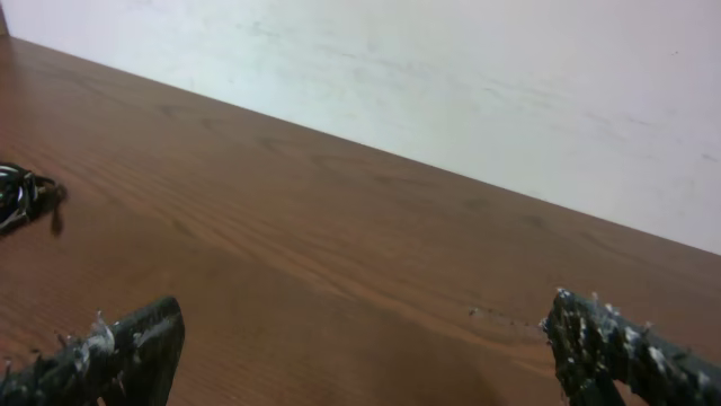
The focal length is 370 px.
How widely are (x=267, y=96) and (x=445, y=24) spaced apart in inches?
12.44

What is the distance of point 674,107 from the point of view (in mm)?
465

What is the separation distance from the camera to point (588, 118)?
0.500 metres

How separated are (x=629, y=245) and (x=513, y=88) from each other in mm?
272

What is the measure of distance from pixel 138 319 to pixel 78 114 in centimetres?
60.1

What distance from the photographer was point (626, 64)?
1.513ft

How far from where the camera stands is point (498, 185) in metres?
0.580

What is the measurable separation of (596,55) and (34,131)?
734 mm

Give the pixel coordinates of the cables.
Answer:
[23,194]

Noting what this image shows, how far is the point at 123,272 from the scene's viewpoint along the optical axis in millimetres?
307

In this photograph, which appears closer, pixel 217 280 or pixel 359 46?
pixel 217 280

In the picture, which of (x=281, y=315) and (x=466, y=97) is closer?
(x=281, y=315)

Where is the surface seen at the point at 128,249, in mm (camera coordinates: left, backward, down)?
(207, -329, 44)

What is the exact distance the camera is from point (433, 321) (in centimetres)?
32.3

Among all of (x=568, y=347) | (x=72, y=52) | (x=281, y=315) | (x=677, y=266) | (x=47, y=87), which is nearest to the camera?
(x=568, y=347)

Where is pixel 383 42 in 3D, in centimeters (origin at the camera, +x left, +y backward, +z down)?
(-3.9, -53.9, -23.5)

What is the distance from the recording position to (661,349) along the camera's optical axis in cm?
6.4

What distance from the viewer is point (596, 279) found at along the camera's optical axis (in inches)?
16.66
